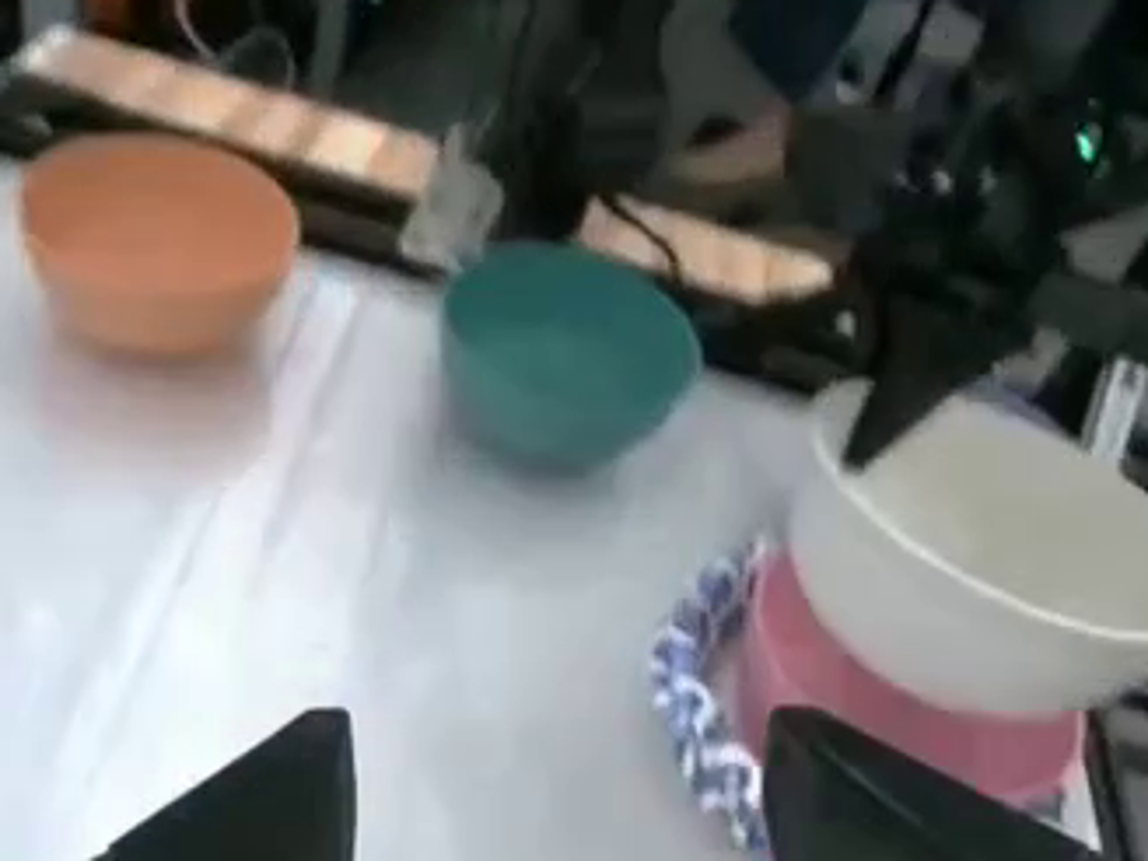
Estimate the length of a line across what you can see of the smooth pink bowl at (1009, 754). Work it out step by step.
Physical size: about 14.4 cm
Edges: (748, 641), (1043, 800)
Apparent size = sqrt((1043 - 748)^2 + (800 - 641)^2) = 335 px
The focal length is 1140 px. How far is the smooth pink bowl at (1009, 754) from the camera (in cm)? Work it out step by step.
Distance from the camera = focal length * physical size / apparent size = 1140 * 14.4 / 335 = 49.0 cm
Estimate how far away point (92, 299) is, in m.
0.622
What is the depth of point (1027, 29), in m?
0.405
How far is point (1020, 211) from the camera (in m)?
0.418
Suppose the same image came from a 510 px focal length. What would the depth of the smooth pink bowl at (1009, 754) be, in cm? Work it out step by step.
Distance from the camera = focal length * physical size / apparent size = 510 * 14.4 / 335 = 21.9 cm
